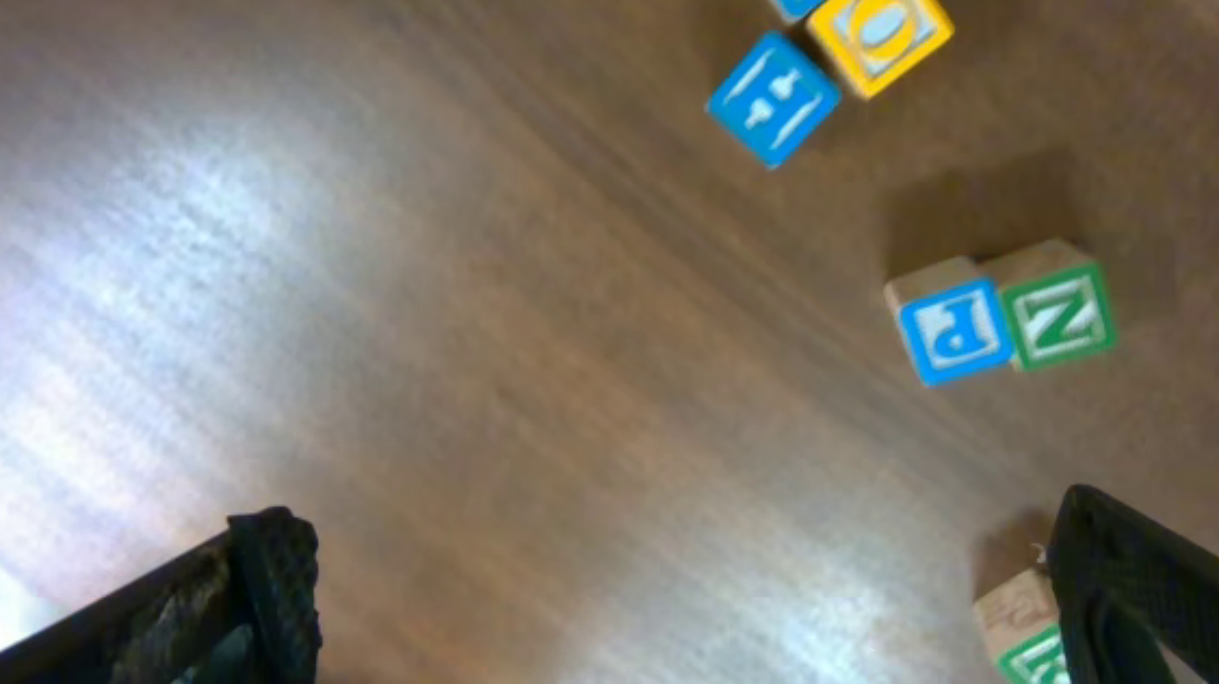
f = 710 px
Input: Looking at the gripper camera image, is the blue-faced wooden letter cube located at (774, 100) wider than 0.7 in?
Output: Yes
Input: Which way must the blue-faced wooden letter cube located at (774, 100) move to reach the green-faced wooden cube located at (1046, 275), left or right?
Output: right
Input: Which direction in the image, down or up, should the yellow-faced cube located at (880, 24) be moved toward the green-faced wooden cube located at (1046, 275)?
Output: down
